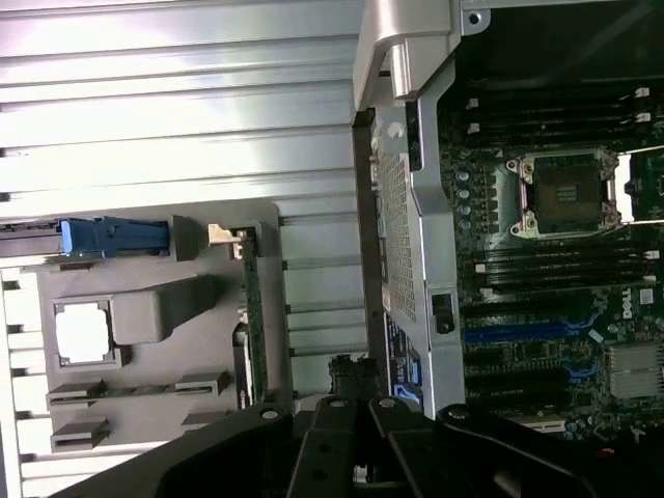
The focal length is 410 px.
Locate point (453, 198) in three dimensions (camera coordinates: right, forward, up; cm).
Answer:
(10.5, 35.0, 4.8)

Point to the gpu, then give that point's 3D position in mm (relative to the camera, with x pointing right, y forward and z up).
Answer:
[249, 310], at (-58, 289, -40)

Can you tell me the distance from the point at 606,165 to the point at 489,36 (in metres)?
0.188

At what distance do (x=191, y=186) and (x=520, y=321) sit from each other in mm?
314

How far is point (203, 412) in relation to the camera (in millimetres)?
364

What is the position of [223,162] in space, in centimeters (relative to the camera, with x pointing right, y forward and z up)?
(-9.6, 36.6, 8.2)

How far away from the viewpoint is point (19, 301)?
369 millimetres

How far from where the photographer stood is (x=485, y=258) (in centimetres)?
35.0

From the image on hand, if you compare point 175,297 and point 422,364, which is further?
point 175,297

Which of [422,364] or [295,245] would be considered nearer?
[422,364]

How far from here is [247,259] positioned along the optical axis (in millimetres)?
293

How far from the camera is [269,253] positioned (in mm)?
350

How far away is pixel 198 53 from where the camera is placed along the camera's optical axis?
0.362 meters

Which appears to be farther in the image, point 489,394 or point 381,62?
point 489,394

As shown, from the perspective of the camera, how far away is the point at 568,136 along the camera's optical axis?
13.72 inches

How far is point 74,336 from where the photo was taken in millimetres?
347

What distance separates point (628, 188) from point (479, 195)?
0.128 meters

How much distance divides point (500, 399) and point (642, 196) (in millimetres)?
217
